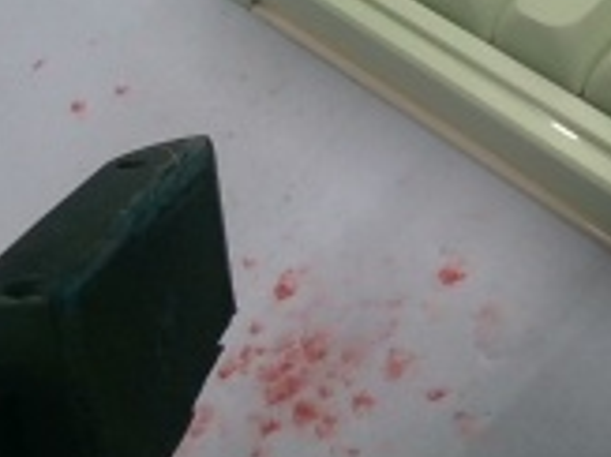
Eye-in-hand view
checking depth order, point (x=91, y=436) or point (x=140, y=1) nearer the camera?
point (x=91, y=436)
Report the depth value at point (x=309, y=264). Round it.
15 cm
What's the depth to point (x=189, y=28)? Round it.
20 cm
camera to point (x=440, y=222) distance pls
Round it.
14 cm
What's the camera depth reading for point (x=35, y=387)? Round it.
8 cm
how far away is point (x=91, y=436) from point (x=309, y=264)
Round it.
8 cm
